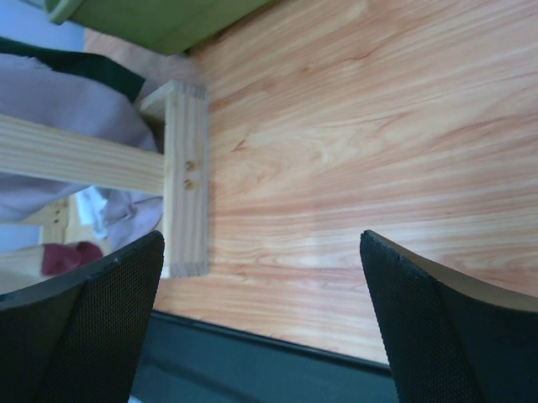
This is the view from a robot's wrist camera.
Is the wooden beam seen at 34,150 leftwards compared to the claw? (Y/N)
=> Y.
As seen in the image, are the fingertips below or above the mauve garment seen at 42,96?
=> In the image, the fingertips are below the mauve garment seen at 42,96.
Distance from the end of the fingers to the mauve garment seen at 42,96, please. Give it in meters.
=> approx 0.324 m
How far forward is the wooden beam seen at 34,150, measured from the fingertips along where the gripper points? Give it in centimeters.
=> It's 13.6 cm.
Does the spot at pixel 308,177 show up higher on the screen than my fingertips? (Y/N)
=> Y.
